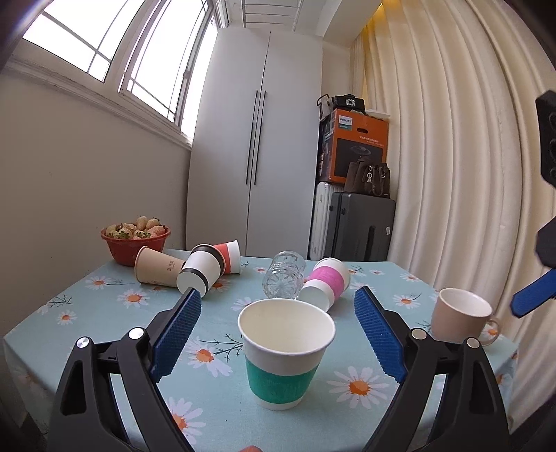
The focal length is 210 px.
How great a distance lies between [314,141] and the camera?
5.268 ft

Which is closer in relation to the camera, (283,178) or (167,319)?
(167,319)

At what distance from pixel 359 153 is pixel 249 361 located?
1513mm

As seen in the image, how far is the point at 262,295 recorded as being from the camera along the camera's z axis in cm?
38.2

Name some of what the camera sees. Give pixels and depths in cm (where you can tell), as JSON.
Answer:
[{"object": "black-banded cup", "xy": [201, 271], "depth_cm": 33.2}, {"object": "clear glass", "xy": [282, 280]}, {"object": "pink-banded cup", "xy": [326, 281], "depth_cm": 32.9}, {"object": "beige mug", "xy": [460, 317]}, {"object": "red-banded cup", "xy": [229, 256], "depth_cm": 42.7}, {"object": "tan cup", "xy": [157, 265], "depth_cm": 33.3}]

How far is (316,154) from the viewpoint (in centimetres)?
163.1

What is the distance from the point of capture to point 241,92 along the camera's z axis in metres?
1.465

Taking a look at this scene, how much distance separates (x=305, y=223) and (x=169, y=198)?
1.059 m

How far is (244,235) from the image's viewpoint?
171.3 centimetres

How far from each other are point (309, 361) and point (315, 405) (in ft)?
0.270

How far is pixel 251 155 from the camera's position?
1587mm

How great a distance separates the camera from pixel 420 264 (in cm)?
100.8

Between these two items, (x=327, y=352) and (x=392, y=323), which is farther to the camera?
(x=327, y=352)

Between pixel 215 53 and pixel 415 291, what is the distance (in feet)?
7.058

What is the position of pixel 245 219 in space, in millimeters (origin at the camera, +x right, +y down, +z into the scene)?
(-266, -106, 1686)

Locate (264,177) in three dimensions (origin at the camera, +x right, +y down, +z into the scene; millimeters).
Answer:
(-113, -431, 1632)

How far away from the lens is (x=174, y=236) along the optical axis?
147.7cm

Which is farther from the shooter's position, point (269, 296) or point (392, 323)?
point (269, 296)
